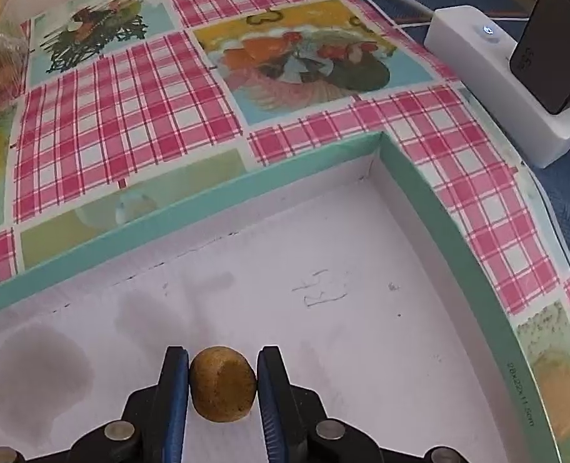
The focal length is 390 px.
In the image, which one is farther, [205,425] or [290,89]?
[290,89]

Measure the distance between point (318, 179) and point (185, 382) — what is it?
0.307 feet

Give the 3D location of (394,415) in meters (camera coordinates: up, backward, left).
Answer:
(-0.067, -0.129, -0.043)

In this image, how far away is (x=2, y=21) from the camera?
17.2 centimetres

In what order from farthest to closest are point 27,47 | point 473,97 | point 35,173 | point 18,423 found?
1. point 27,47
2. point 473,97
3. point 35,173
4. point 18,423

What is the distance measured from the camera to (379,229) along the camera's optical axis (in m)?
0.16

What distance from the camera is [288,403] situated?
0.08 metres

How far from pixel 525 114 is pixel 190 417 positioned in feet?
0.75

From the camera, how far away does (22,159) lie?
0.18 m

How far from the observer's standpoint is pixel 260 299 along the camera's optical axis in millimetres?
147

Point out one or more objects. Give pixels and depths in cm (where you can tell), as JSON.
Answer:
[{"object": "teal-rimmed box lid", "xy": [109, 247], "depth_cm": 13.2}, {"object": "wet-looking grey stain", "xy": [39, 387], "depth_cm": 12.7}, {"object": "black charger", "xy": [558, 50]}, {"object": "white power strip", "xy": [508, 106], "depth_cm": 19.1}, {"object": "small brown kiwi", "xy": [224, 384], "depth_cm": 11.1}]

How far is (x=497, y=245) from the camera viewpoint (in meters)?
0.17

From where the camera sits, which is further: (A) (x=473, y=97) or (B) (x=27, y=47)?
(B) (x=27, y=47)

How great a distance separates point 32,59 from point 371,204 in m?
0.28

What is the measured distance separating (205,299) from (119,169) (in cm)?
7.9

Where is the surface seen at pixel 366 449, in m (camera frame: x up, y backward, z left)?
(-0.043, -0.068, -0.018)

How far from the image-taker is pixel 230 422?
0.414 feet

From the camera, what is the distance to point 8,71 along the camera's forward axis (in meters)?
0.20
